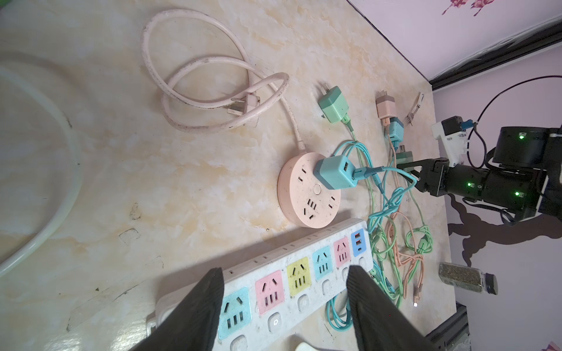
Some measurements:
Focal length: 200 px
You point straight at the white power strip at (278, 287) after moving 5 mm left and 126 mm down.
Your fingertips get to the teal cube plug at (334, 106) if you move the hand 90 mm right, 24 mm up and 278 mm forward.
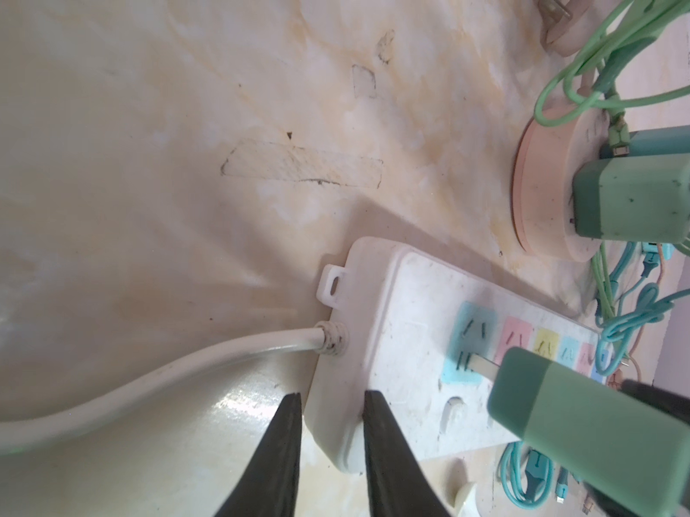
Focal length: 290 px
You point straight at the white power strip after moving 34 mm right and 18 mm up.
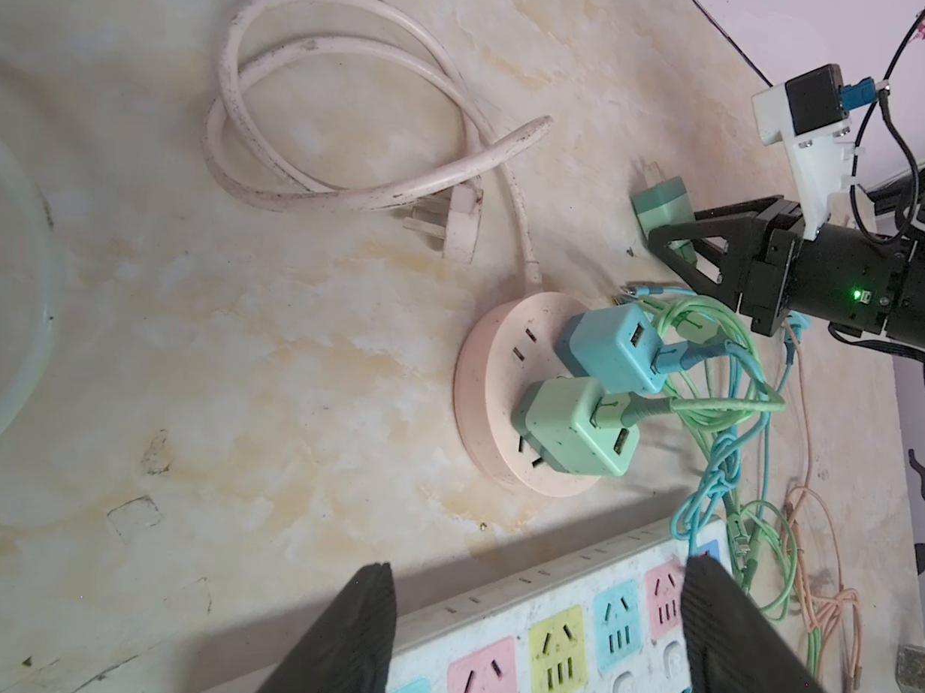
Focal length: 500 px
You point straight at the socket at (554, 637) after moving 11 mm right and 149 mm down.
